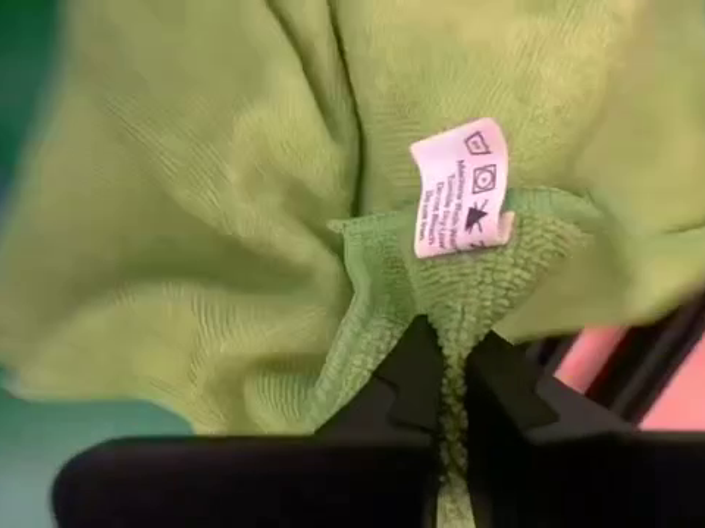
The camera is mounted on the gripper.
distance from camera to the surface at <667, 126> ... 17.0 cm
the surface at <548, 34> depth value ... 15.2 cm
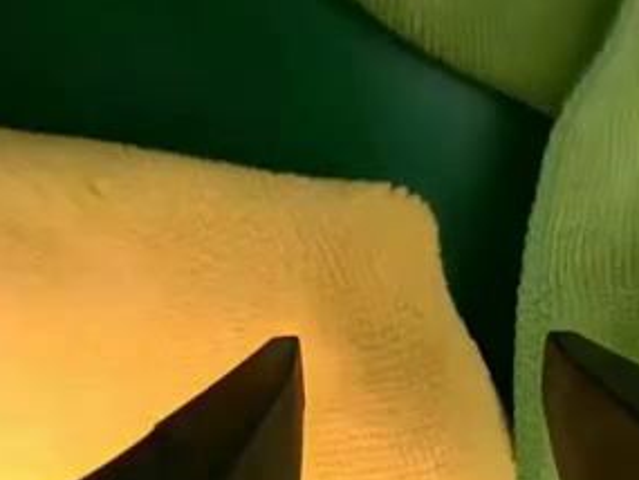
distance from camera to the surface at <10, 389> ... 13.4 cm
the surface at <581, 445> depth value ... 8.9 cm
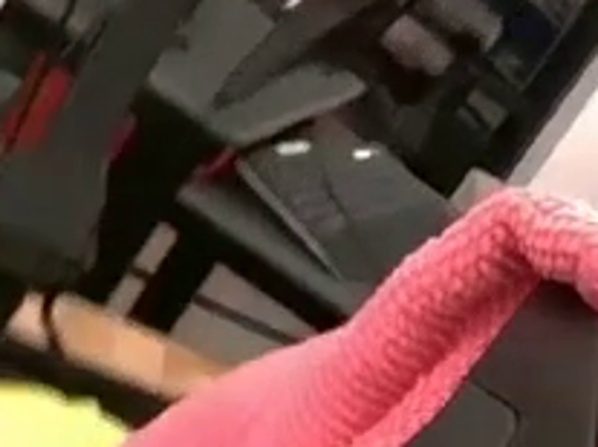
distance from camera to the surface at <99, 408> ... 72.5 cm
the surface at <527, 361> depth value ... 7.4 cm
